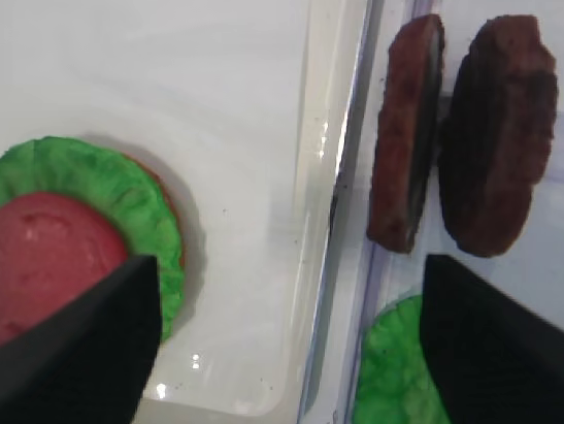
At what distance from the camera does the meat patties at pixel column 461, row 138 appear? 20.2 cm
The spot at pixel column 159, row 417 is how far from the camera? 27.8 cm
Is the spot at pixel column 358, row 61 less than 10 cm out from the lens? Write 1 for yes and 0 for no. 0
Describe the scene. Pieces of what looks like toy food sit on and beside a pale tray, seen from above. A red round piece rests on a frilly green one at the left, with two dark brown pieces and another green one at the right. Two dark gripper fingers reach in from the bottom.
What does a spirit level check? It checks whether a surface is perfectly horizontal or vertical.
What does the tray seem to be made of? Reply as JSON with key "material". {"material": "plastic"}
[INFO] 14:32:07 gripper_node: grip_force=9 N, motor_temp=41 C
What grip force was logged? 9 N
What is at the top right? Two dark brown pieces, like toy patties
